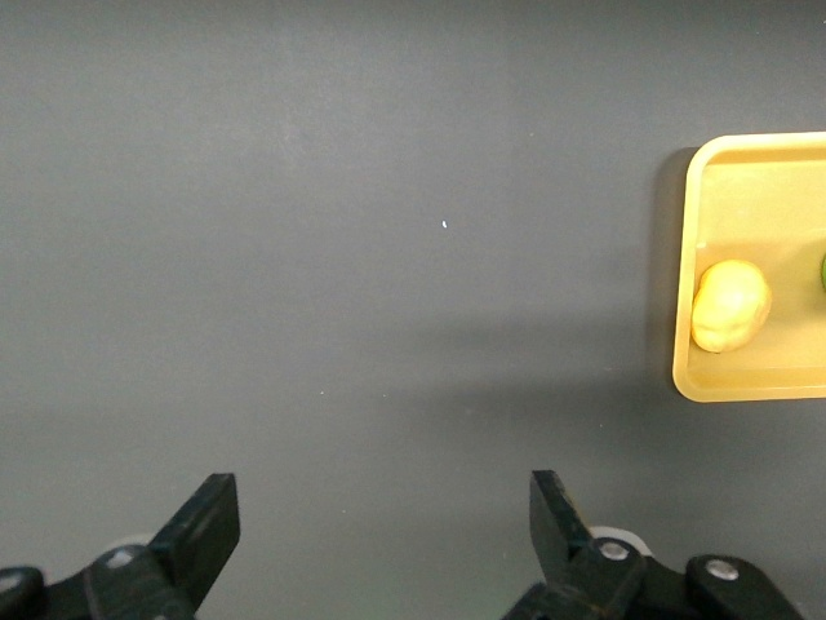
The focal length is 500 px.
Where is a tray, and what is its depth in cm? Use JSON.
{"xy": [755, 187], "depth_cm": 49.4}
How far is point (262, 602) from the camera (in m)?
0.59
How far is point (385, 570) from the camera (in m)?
0.59
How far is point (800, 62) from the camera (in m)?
0.47
